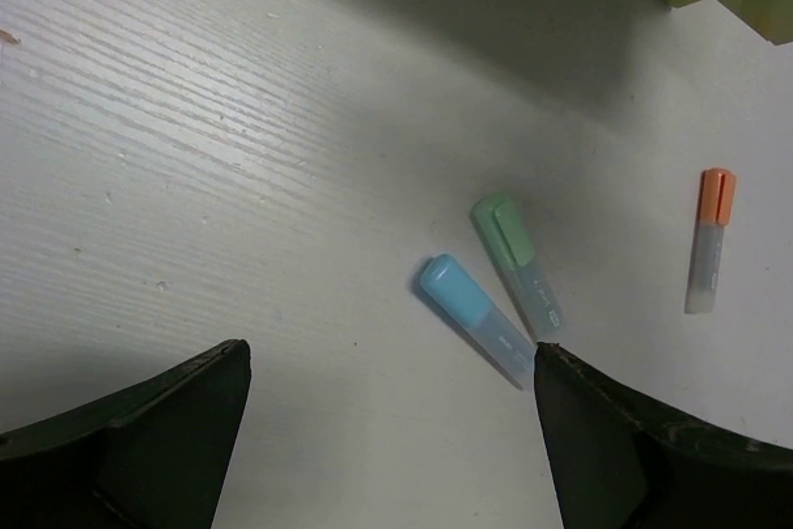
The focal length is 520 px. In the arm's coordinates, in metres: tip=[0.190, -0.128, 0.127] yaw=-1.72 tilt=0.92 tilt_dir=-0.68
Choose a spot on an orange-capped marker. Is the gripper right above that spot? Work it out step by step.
Orange-capped marker: pixel (719, 180)
Spot straight below the gripper: (265, 304)
Error right in the image: about 0.358 m
Error up in the image: about 0.076 m
Image right, in the arm's axes = (cos(yaw), sin(yaw)) = (cos(-1.72), sin(-1.72)) = (-0.149, -0.989)
Image up, in the arm's axes = (-sin(yaw), cos(yaw)) = (0.989, -0.149)
Move = error right * image right + error up * image up = 0.358 * (-0.149, -0.989) + 0.076 * (0.989, -0.149) = (0.022, -0.365) m
New position = tip + move = (0.190, -0.128) + (0.022, -0.365) = (0.212, -0.493) m
Length of the move = sqrt(0.022^2 + (-0.365)^2) = 0.366 m
Lined up (within 0.02 m)? 0.366 >= 0.02, so no
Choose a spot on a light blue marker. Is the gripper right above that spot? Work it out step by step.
Light blue marker: pixel (445, 280)
Spot straight below the gripper: (265, 304)
Error right in the image: about 0.092 m
Error up in the image: about 0.009 m
Image right, in the arm's axes = (cos(yaw), sin(yaw)) = (cos(-1.72), sin(-1.72)) = (-0.149, -0.989)
Image up, in the arm's axes = (-sin(yaw), cos(yaw)) = (0.989, -0.149)
Move = error right * image right + error up * image up = 0.092 * (-0.149, -0.989) + 0.009 * (0.989, -0.149) = (-0.005, -0.092) m
New position = tip + move = (0.190, -0.128) + (-0.005, -0.092) = (0.185, -0.220) m
Length of the move = sqrt((-0.005)^2 + (-0.092)^2) = 0.092 m
Lined up (within 0.02 m)? 0.092 >= 0.02, so no
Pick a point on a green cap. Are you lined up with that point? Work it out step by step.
Green cap: pixel (497, 219)
Spot straight below the gripper: (265, 304)
Error right in the image: about 0.129 m
Error up in the image: about 0.042 m
Image right, in the arm's axes = (cos(yaw), sin(yaw)) = (cos(-1.72), sin(-1.72)) = (-0.149, -0.989)
Image up, in the arm's axes = (-sin(yaw), cos(yaw)) = (0.989, -0.149)
Move = error right * image right + error up * image up = 0.129 * (-0.149, -0.989) + 0.042 * (0.989, -0.149) = (0.022, -0.134) m
New position = tip + move = (0.190, -0.128) + (0.022, -0.134) = (0.212, -0.262) m
Length of the move = sqrt(0.022^2 + (-0.134)^2) = 0.136 m
Lined up (within 0.02 m)? 0.136 >= 0.02, so no
